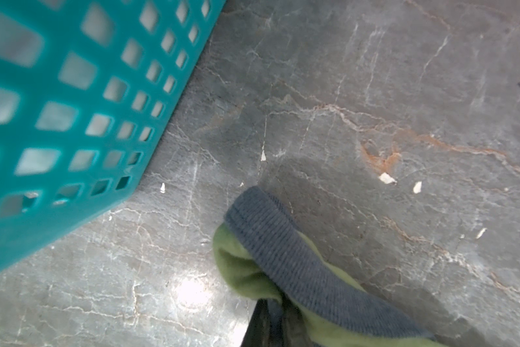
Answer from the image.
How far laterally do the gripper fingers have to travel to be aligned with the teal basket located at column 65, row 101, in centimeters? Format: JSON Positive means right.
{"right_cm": -5.0}

